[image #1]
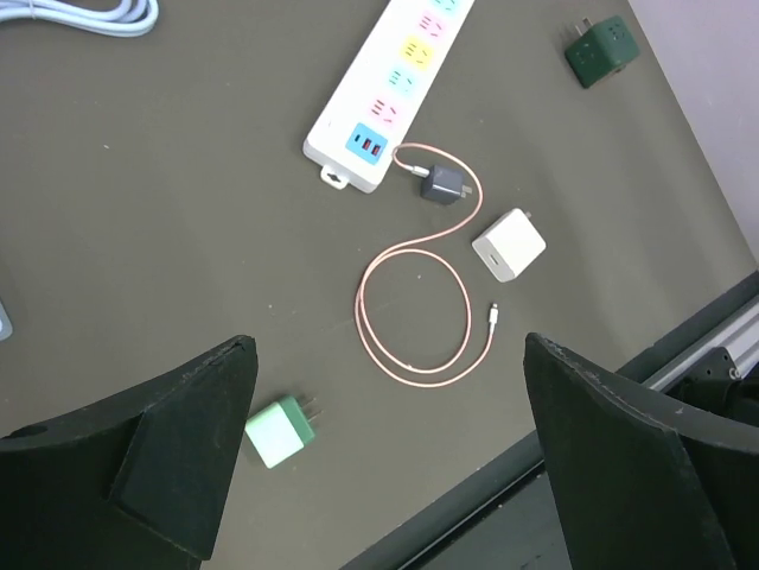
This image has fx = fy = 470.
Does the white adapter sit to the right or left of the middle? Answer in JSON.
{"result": "right"}
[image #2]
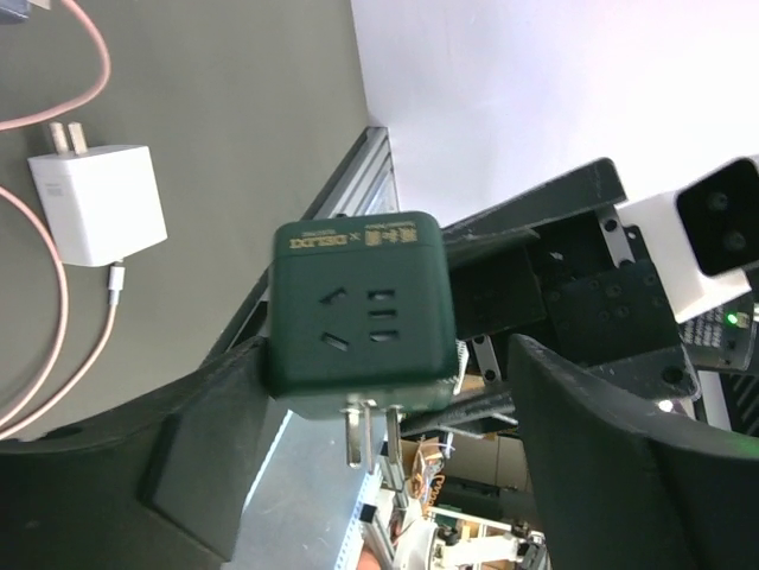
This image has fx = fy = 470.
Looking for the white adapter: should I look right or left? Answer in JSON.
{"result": "left"}
